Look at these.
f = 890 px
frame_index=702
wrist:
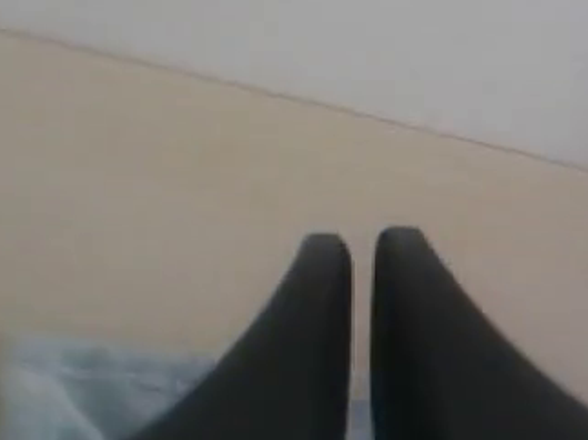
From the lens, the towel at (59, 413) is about 41.8 centimeters away.
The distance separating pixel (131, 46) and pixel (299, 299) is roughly 52.4 centimeters.
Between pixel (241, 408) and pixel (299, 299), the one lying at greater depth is pixel (299, 299).
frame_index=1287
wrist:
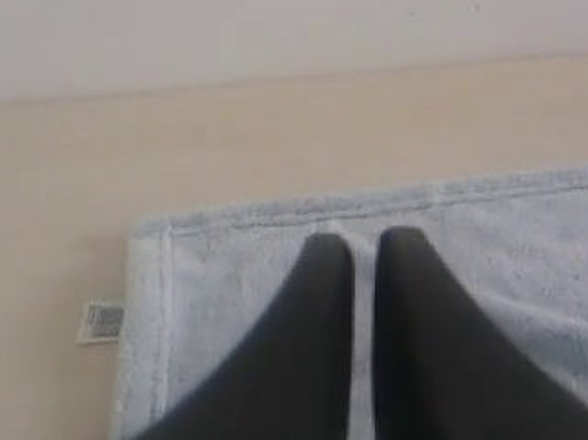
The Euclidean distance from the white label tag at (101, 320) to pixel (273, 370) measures 40.0 centimeters.
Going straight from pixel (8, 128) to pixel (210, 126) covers 15.1 centimeters.
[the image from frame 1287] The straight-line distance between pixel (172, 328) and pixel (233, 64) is 29.9 centimeters.
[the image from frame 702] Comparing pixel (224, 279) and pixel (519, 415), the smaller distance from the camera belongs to pixel (519, 415).
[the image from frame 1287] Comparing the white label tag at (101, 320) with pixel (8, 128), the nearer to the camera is the white label tag at (101, 320).
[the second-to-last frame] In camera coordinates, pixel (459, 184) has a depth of 57.1 centimeters.
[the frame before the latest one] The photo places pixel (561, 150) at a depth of 59.6 centimeters.
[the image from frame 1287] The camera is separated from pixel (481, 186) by 52.7 centimeters.
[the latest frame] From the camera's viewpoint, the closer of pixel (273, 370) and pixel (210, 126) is pixel (273, 370).
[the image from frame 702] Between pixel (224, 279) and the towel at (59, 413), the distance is 10.9 centimeters.
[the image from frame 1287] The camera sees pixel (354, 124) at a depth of 62.2 centimeters.
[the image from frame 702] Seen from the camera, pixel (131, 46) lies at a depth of 59.5 centimeters.
